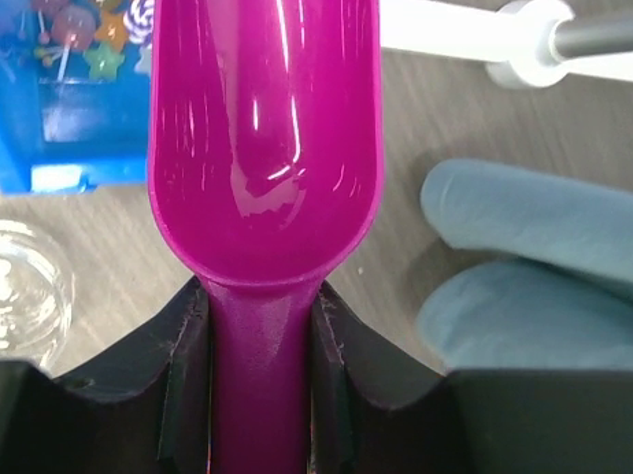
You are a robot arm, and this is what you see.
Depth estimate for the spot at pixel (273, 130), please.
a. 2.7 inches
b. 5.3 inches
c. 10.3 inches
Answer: b.
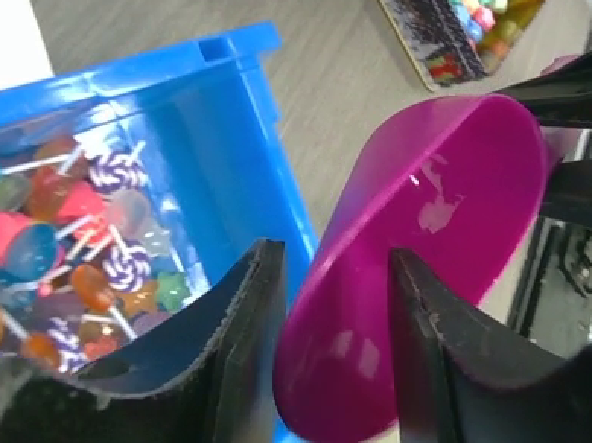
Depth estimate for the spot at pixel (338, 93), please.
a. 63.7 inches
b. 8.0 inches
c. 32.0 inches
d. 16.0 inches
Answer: d.
